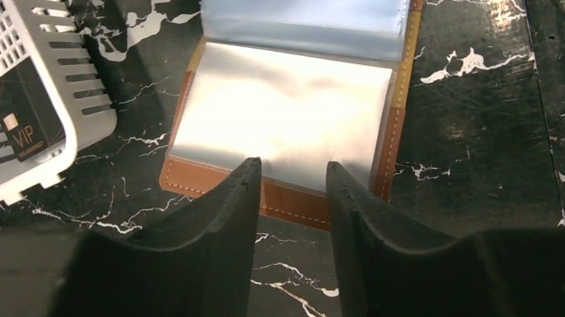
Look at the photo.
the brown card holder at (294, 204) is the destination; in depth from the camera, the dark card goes closer
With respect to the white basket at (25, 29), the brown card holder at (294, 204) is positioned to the right in the frame.
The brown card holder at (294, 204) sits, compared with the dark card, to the right in the photo.
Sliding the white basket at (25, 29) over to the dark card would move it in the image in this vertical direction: down.
